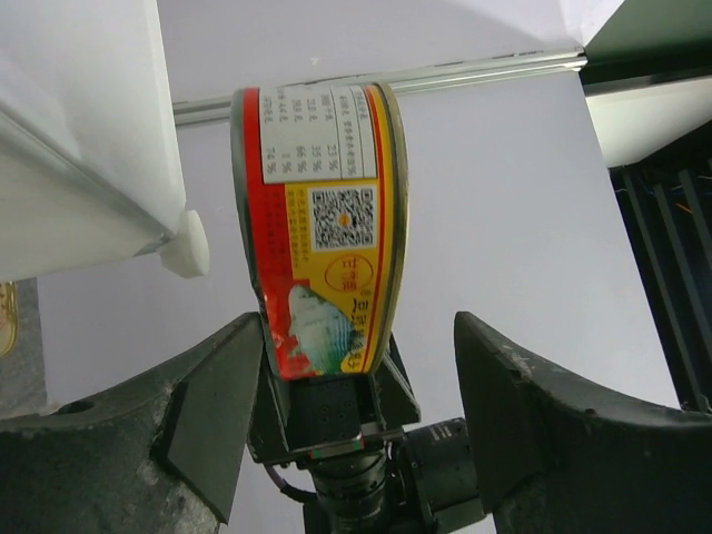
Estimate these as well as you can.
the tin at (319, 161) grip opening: 1.8 inches
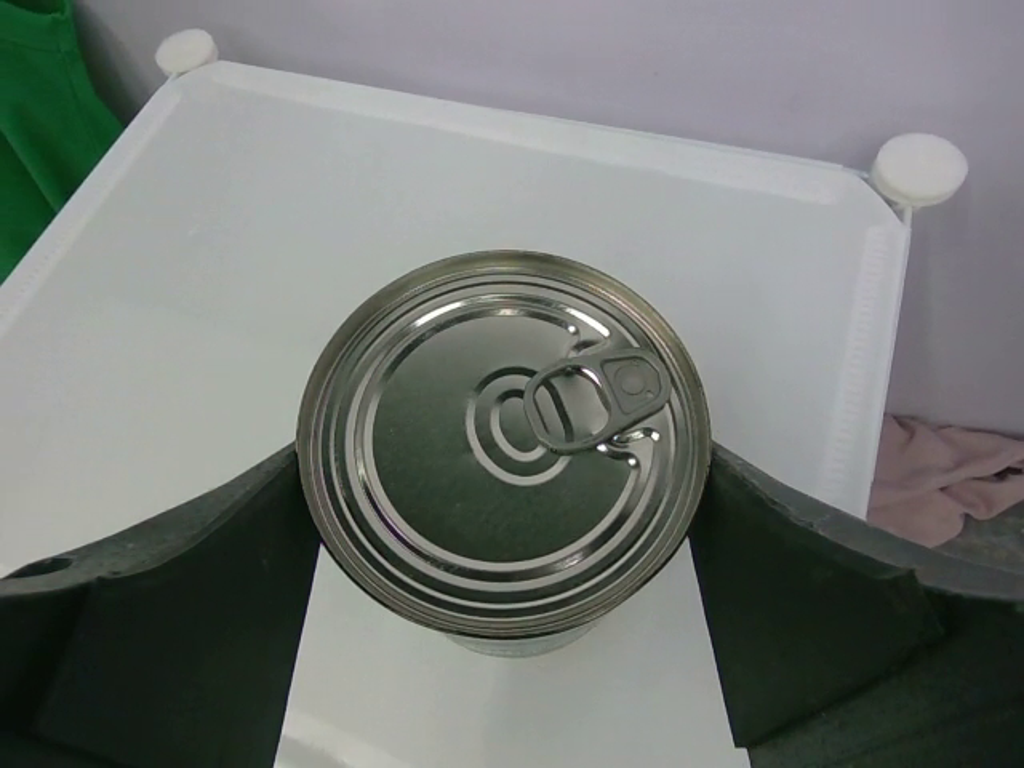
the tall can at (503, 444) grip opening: 3.2 inches
